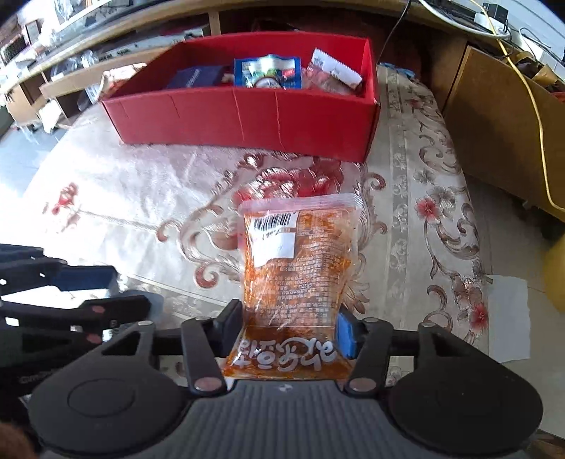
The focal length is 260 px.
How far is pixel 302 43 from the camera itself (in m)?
0.274

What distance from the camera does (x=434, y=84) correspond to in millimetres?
386

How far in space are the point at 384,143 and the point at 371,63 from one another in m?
0.085

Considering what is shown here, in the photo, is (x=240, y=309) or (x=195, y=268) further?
(x=195, y=268)

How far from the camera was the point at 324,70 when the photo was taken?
23.7cm

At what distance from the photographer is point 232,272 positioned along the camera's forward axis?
7.38 inches

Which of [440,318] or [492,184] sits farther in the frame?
[492,184]

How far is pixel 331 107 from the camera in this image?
18.2 centimetres

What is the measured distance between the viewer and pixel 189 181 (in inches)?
9.02

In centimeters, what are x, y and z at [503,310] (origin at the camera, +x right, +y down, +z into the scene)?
(44.4, 13.1, 38.7)

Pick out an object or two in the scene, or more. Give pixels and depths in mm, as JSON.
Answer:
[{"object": "orange bag", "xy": [297, 268], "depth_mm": 139}]

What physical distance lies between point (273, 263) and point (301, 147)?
0.433ft

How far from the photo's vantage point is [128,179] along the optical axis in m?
0.236

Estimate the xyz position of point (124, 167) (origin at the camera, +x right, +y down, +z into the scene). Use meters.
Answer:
(-0.180, -0.088, 0.245)

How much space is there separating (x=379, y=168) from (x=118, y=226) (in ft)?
0.813

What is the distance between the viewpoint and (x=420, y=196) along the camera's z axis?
210 millimetres

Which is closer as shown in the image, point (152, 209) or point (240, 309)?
point (240, 309)

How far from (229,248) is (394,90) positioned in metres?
0.304
